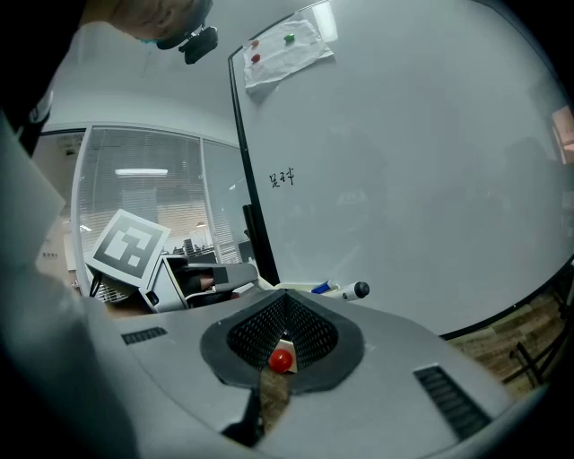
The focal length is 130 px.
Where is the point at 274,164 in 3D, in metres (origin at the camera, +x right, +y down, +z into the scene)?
(-0.023, -0.110, 0.221)

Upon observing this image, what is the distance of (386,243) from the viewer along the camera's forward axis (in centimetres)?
15.8

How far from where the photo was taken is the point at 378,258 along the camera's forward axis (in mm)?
165

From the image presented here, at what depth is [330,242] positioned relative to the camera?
0.20 m

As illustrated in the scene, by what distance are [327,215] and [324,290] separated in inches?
4.55

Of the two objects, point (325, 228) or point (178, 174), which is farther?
point (178, 174)

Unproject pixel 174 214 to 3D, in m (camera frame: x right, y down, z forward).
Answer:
(-1.026, -0.119, 1.010)

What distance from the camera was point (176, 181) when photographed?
1041 millimetres

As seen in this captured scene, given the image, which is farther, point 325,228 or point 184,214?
point 184,214

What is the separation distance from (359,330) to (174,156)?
1.71 m

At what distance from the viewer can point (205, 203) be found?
1.25m

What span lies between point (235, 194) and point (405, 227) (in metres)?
1.66

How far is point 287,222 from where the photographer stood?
22.6 cm

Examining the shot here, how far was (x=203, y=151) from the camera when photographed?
4.163ft

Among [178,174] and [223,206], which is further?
[223,206]

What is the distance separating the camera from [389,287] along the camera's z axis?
0.16 meters

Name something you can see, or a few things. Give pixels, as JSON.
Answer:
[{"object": "red magnet", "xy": [282, 359]}, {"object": "marker", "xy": [349, 291]}]

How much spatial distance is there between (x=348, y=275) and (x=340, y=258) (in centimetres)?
3.0
